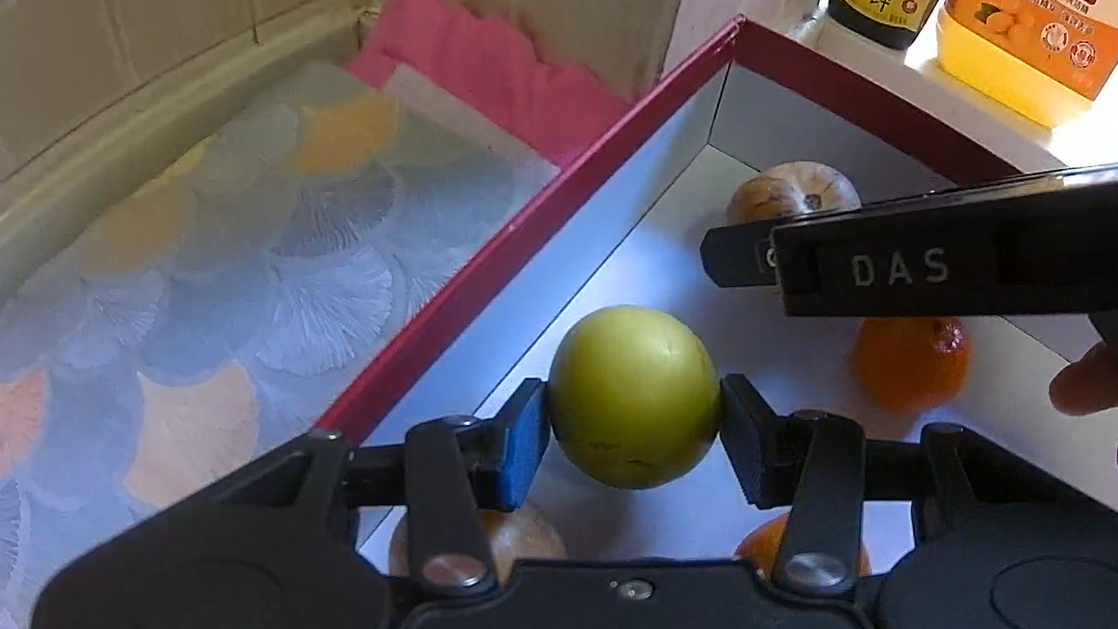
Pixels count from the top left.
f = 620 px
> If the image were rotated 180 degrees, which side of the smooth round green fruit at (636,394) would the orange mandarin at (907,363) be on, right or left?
left
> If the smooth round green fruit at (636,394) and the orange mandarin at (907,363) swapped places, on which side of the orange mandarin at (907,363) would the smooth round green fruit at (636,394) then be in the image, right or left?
right
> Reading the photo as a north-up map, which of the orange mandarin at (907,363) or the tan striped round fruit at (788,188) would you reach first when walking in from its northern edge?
the tan striped round fruit
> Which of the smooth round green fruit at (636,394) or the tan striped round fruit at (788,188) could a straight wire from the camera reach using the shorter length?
the smooth round green fruit
